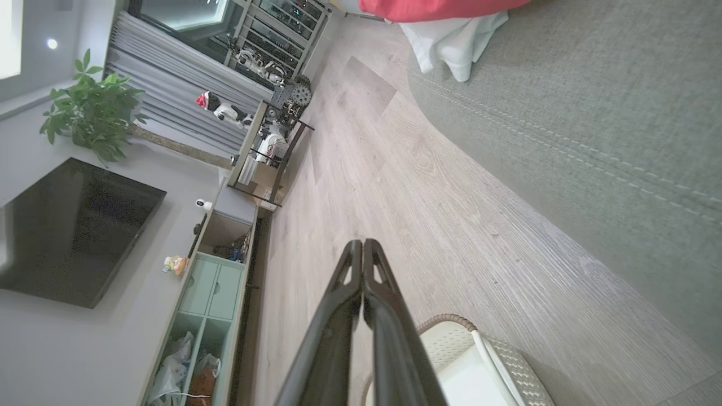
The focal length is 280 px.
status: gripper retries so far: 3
What depth would a depth sensor at the camera report for the potted plant near column 93, row 113? A rough figure will do. Say it as you would aloud.

two hundred eighty-five centimetres

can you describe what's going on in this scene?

it's a tilted view of a living room with a pale wood-look floor, seen past a dark gripper. there's a tv on the wall above a low storage unit, a leafy plant, and some robot-looking gear by the curtains. a grey upholstered piece is on the right and a white woven basket sits near the gripper.

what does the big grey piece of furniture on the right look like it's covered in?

woven fabric

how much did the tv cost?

can't tell from a photo

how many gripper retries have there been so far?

there have been 3 gripper retries so far.

